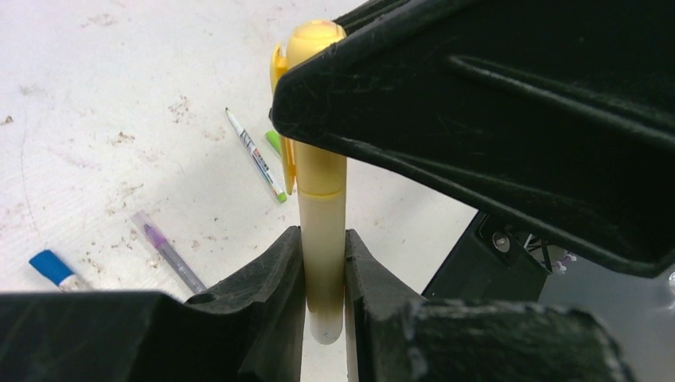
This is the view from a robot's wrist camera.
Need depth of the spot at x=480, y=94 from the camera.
0.062 m from the camera.

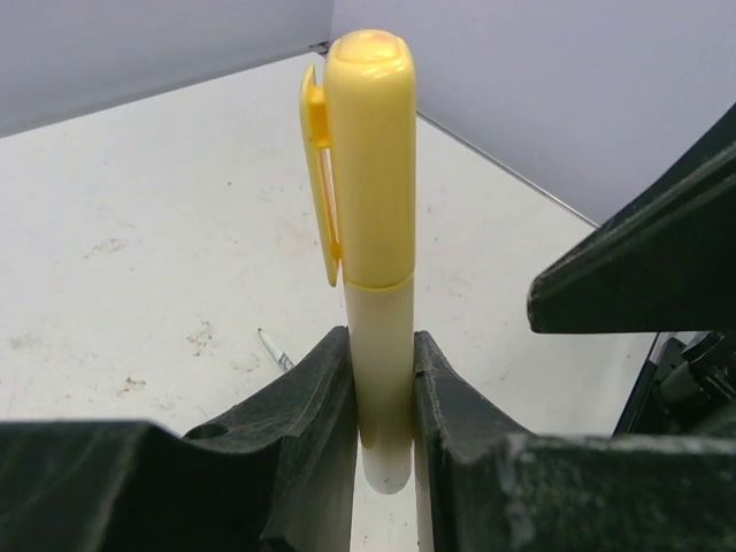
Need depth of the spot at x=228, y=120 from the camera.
0.691 m from the camera.

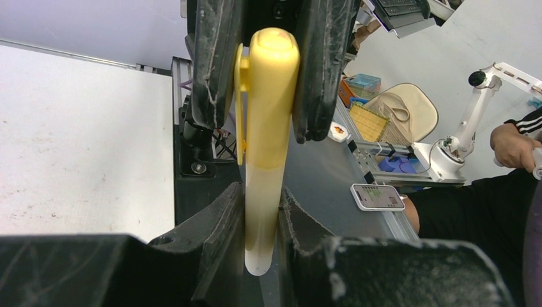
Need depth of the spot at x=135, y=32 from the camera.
0.696 m from the camera.

